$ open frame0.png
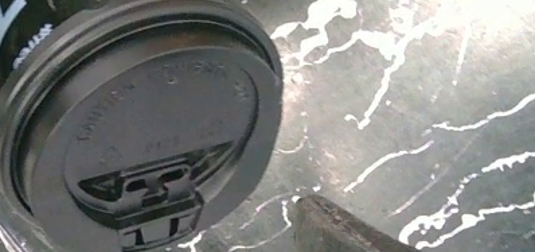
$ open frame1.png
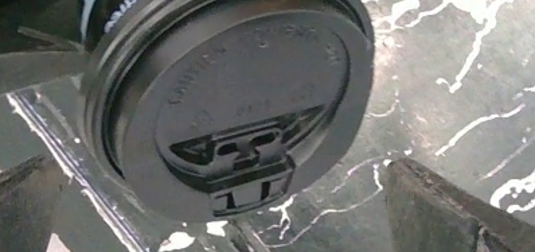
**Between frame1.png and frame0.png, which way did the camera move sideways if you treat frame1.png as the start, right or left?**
right

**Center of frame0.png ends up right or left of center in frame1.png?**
right

